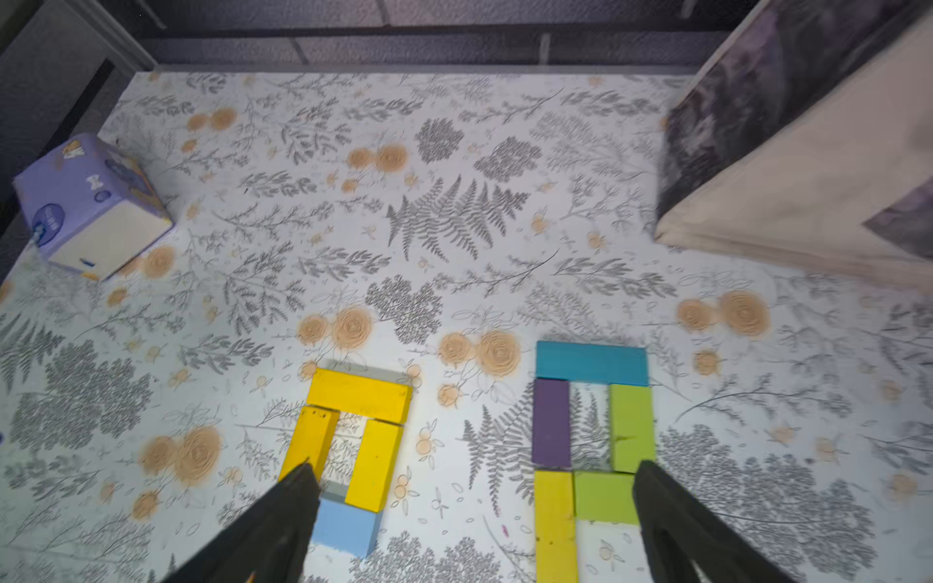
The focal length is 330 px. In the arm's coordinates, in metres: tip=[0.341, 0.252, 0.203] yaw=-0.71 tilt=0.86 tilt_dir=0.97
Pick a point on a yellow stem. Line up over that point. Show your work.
Yellow stem: at (555, 525)
Spot straight below the gripper: (500, 453)
Error right in the image ~ 0.039 m
Error up in the image ~ -0.044 m
Image right, in the arm's axes = (cos(yaw), sin(yaw)) = (cos(-0.71), sin(-0.71)) = (0.758, -0.652)
Image up, in the arm's axes = (-sin(yaw), cos(yaw)) = (0.652, 0.758)
Move = error right * image right + error up * image up = 0.039 * (0.758, -0.652) + (-0.044) * (0.652, 0.758) = (0.001, -0.059) m
Goal = tip + move = (0.341, 0.252) + (0.001, -0.059) = (0.342, 0.193) m
Length of the move = sqrt(0.001**2 + (-0.059)**2) = 0.059 m
Already lined up (within 0.02 m)? 0.059 >= 0.02, so no
